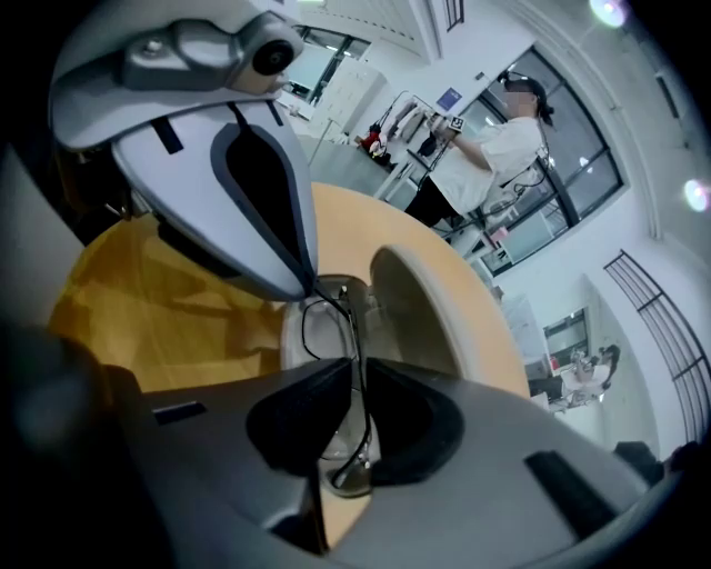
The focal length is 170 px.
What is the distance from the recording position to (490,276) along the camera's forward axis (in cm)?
356.4

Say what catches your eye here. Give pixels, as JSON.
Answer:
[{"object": "glasses", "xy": [353, 335]}]

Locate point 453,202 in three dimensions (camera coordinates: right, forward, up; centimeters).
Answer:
(47.9, 71.8, 37.2)

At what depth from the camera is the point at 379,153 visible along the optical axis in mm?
3060

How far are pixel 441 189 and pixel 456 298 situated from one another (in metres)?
0.658

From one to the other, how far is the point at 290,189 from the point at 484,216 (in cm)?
97.1

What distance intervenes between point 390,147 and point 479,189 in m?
3.474

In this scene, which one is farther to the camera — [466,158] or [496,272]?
[496,272]

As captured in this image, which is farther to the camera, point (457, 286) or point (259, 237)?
point (457, 286)

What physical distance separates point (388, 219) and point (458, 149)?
729 mm

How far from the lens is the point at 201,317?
106mm

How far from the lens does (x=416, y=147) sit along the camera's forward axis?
2875 millimetres

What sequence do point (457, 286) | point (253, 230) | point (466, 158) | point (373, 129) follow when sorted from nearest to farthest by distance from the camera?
1. point (253, 230)
2. point (457, 286)
3. point (466, 158)
4. point (373, 129)

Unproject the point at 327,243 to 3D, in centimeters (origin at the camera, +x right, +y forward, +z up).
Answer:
(-3.6, 20.5, 4.3)

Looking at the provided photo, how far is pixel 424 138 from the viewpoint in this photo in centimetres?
268.2

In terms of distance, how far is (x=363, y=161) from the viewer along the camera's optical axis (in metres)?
2.844

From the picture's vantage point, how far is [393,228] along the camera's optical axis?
0.300 metres

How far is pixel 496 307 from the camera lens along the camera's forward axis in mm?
445
